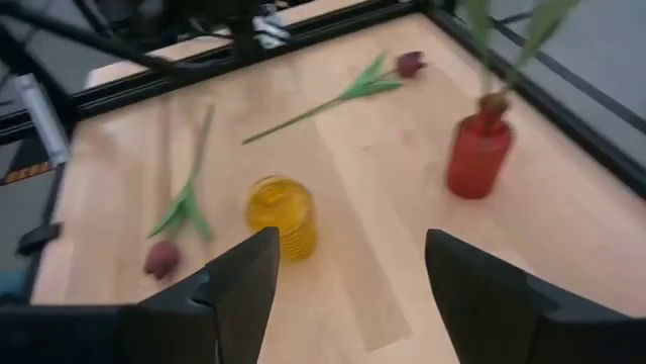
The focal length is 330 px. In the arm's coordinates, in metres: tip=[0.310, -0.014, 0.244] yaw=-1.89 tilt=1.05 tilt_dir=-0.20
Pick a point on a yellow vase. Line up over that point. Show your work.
Yellow vase: pixel (283, 218)
Spot straight below the gripper: below the image
Gap right in the image ≈ -0.086 m
Gap up in the image ≈ 0.119 m
Image right, in the arm's axes = (cos(yaw), sin(yaw)) = (cos(-1.89), sin(-1.89)) = (-0.314, -0.949)
Image up, in the arm's axes = (-sin(yaw), cos(yaw)) = (0.949, -0.314)
Move = gap right * image right + gap up * image up = -0.086 * (-0.314, -0.949) + 0.119 * (0.949, -0.314) = (0.140, 0.044) m
New position = tip + move = (0.310, -0.014) + (0.140, 0.044) = (0.450, 0.030) m
Distance to move = sqrt(0.140^2 + 0.044^2) = 0.147 m
Lined up already (within 0.02 m)? 0.147 >= 0.02, so no
